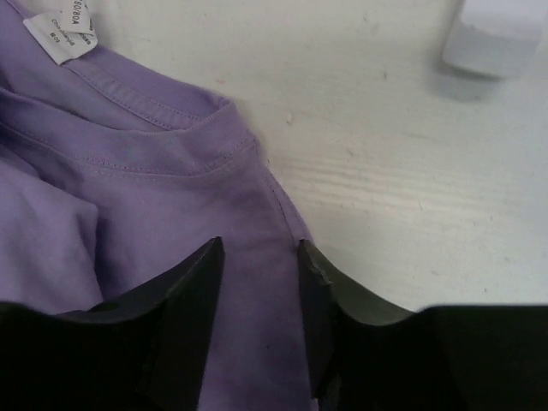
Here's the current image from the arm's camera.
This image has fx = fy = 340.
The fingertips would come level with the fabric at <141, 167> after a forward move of 30 mm.
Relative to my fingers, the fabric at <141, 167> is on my left.
